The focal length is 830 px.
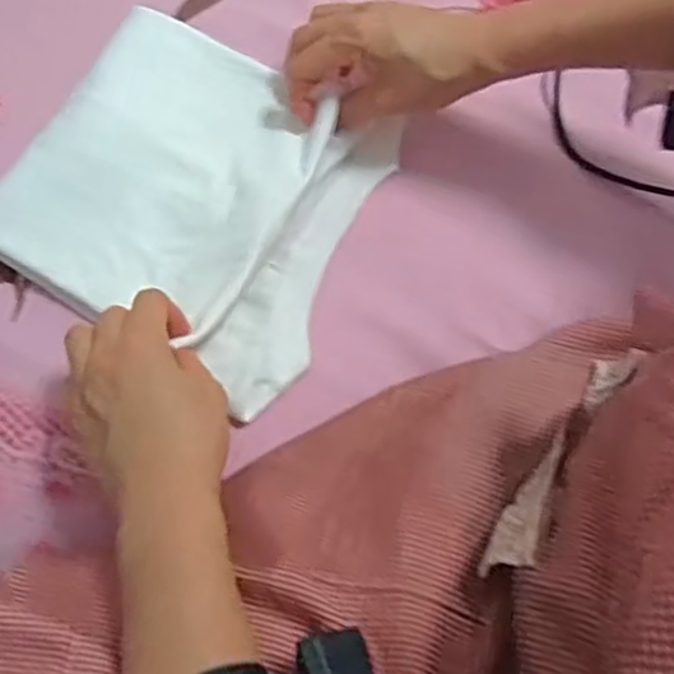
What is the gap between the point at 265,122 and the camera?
575 millimetres

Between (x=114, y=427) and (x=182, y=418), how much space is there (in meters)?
0.035

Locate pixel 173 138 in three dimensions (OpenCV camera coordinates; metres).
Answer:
(-0.113, -0.138, 0.554)

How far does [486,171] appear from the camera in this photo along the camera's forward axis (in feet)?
1.908

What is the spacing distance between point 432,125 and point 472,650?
33.7 centimetres

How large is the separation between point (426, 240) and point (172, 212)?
6.85 inches

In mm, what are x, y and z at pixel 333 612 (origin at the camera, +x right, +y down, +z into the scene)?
(-4, 123, 406)

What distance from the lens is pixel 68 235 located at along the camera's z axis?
530mm

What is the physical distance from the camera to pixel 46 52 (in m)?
0.607

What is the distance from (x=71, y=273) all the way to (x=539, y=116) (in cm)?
34.7

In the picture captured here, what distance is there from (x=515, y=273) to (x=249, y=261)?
181 millimetres

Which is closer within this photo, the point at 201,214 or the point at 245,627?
the point at 245,627

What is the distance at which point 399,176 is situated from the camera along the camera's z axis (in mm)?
575

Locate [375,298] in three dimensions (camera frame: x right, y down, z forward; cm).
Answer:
(2.4, -2.7, 55.8)

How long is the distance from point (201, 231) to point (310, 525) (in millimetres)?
199

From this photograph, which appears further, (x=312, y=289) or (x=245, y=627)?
(x=312, y=289)

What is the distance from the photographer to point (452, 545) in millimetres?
420

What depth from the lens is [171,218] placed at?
54.5cm

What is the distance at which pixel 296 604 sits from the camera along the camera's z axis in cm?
41.2

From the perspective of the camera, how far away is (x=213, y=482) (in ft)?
1.341
